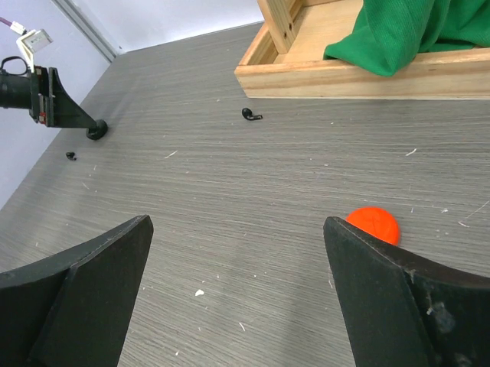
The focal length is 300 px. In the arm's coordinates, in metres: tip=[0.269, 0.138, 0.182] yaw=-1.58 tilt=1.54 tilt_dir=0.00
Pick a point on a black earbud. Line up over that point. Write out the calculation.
Black earbud: at (247, 114)
Going straight down, the gripper lands at: (316, 310)
Error right in the picture ≈ -0.054 m
Error up in the picture ≈ 0.281 m
Picture right, in the arm's axes = (cos(yaw), sin(yaw)) = (cos(-1.58), sin(-1.58)) = (-0.009, -1.000)
Picture up, in the arm's axes = (-sin(yaw), cos(yaw)) = (1.000, -0.009)
Move = error right × picture right + error up × picture up = -0.054 × (-0.009, -1.000) + 0.281 × (1.000, -0.009) = (0.281, 0.051) m
Target = tip + move = (0.269, 0.138) + (0.281, 0.051) = (0.550, 0.189) m
Length of the move = √(0.281² + 0.051²) = 0.286 m
Lined up to begin with (within 0.02 m)? 0.286 ≥ 0.02, so no
